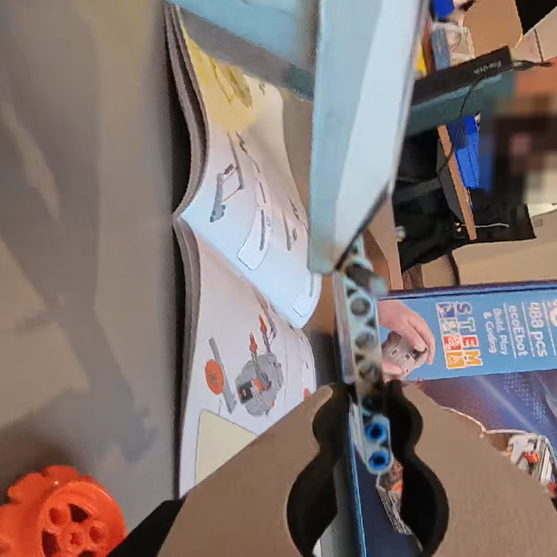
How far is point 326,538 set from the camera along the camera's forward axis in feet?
1.021

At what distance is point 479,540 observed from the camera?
7.5cm

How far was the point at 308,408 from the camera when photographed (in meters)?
0.118

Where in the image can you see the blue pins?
[378,439]

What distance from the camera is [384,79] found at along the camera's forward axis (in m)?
0.120

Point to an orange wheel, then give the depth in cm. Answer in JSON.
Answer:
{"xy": [55, 538], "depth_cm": 14.8}

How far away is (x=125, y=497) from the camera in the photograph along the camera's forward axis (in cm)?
18.9

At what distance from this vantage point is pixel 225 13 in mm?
131

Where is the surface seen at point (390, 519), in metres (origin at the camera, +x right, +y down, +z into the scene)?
(0.066, 0.141, 0.307)

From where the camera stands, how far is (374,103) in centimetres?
12.2

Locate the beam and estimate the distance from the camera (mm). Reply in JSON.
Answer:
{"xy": [362, 328], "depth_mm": 136}

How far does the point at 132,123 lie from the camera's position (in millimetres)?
276
